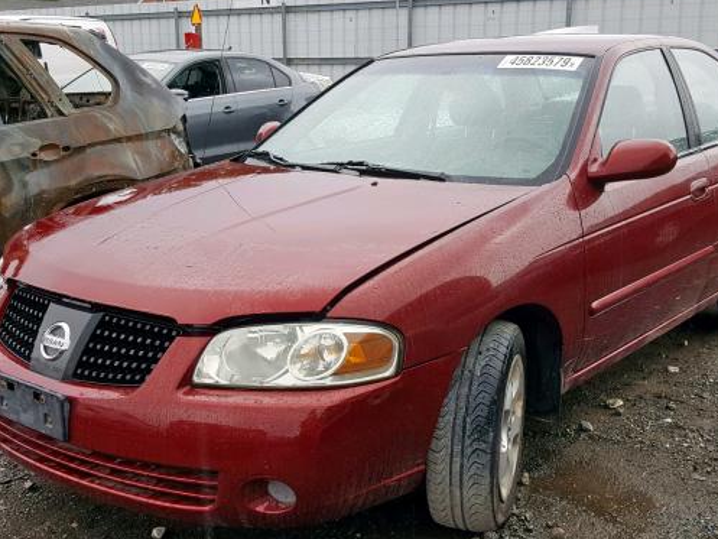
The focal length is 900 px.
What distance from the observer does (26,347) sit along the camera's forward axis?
8.40 ft

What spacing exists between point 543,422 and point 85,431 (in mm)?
1927

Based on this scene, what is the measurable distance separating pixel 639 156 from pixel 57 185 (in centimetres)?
305

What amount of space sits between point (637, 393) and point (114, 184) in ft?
9.72

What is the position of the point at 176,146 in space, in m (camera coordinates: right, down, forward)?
(-1.08, -0.73, 5.37)

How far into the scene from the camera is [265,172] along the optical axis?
3418mm

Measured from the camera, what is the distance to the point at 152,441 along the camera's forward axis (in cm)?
223

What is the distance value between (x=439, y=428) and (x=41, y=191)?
2.99 meters

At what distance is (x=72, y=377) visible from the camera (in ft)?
7.78

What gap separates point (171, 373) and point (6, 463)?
1390 millimetres

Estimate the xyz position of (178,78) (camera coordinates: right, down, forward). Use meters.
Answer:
(-1.74, -1.84, 8.69)

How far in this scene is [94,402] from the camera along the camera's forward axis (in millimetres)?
2289

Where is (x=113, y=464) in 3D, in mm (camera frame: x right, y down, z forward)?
(-632, 503, 2336)

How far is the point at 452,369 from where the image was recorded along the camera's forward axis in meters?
2.43

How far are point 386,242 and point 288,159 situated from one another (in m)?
1.20

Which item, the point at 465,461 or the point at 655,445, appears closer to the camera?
the point at 465,461

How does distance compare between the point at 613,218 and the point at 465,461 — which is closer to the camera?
the point at 465,461

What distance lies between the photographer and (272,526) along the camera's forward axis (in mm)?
2279

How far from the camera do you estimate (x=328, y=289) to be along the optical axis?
2.28 m

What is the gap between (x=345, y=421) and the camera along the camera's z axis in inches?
86.3
